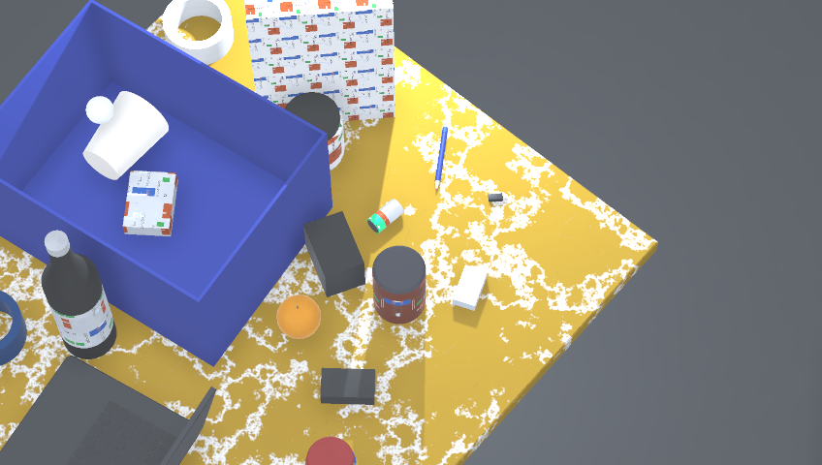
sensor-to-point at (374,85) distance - 2.90 meters
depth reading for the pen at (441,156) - 2.95 meters
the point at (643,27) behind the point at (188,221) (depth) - 1.12 meters
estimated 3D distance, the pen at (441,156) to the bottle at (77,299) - 0.61 meters
